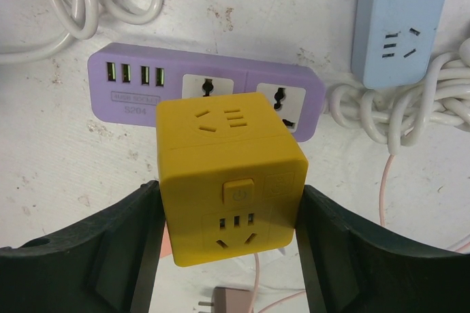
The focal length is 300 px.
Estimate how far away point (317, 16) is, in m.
0.206
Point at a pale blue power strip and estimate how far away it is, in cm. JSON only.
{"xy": [399, 10], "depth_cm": 17.6}
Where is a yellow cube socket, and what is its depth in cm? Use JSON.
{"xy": [232, 162], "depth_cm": 11.1}
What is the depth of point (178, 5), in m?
0.200
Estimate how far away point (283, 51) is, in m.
0.217
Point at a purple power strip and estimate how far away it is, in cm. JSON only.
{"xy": [126, 99], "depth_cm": 20.0}
